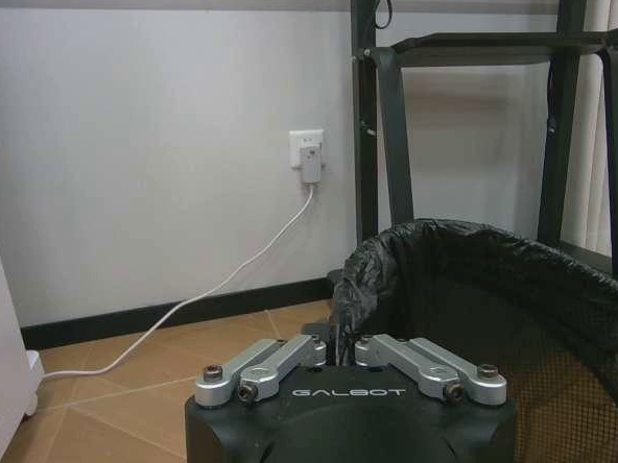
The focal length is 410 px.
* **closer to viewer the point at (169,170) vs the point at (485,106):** the point at (169,170)
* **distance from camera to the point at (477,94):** 107.2 centimetres
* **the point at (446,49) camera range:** 73.5 centimetres
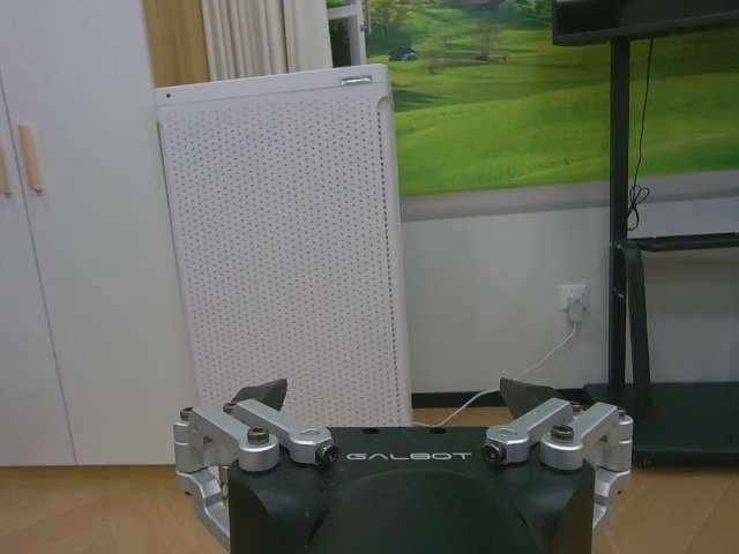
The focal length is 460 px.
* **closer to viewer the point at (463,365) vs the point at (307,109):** the point at (307,109)
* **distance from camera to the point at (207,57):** 135.3 centimetres
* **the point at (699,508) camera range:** 105.2 centimetres
